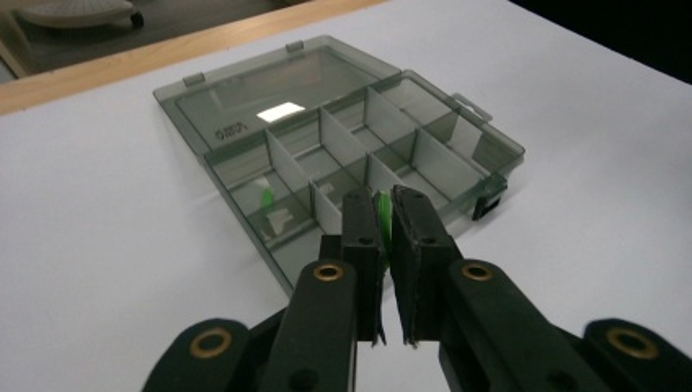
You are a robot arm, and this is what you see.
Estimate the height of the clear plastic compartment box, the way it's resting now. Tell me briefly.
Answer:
It's 0.04 meters tall.
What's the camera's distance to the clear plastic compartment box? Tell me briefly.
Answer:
0.28 meters from the camera.
